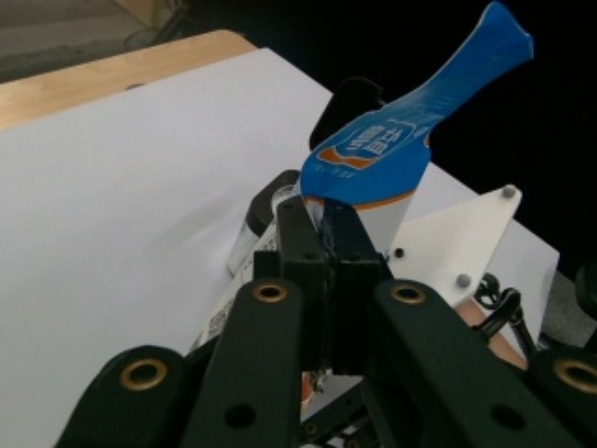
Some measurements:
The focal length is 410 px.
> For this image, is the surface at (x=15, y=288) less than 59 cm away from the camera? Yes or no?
yes
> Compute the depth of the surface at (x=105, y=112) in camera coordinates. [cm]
41.3
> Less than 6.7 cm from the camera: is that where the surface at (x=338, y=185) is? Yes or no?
no
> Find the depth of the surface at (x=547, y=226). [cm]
77.2
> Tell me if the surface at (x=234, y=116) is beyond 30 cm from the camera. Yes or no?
yes
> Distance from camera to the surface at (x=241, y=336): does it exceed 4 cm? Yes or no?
yes
